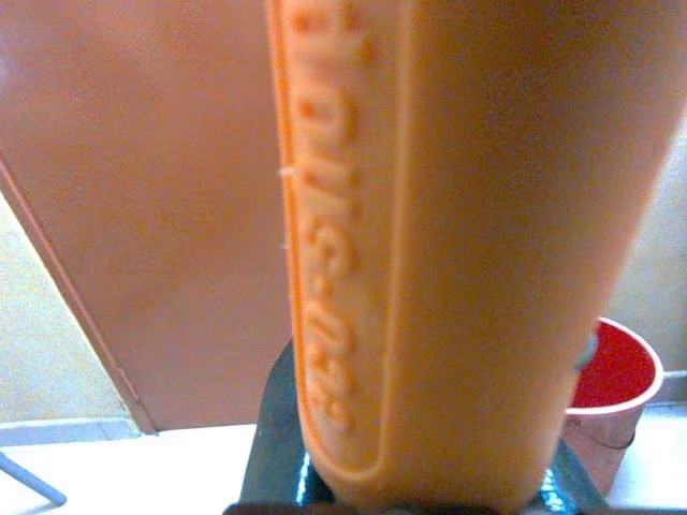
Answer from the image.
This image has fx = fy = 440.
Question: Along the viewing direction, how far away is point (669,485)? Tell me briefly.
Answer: The depth of point (669,485) is 775 millimeters.

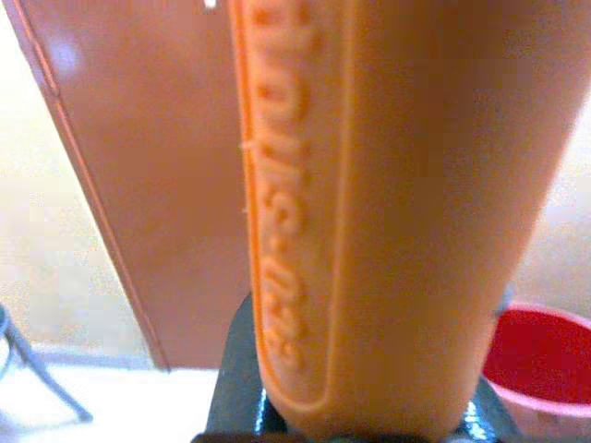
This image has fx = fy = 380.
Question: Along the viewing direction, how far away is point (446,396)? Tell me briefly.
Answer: The depth of point (446,396) is 62 millimeters.

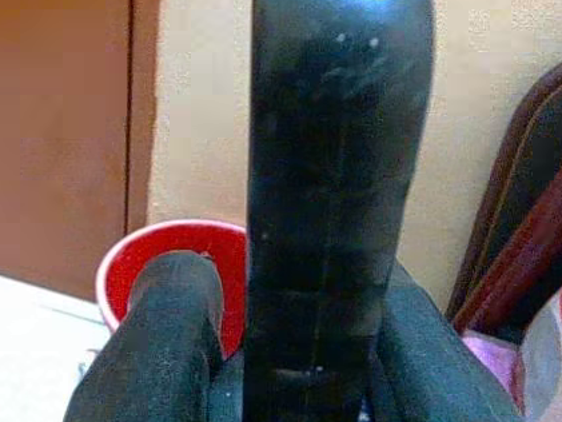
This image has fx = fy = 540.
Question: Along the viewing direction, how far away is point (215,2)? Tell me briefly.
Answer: The depth of point (215,2) is 603 millimeters.

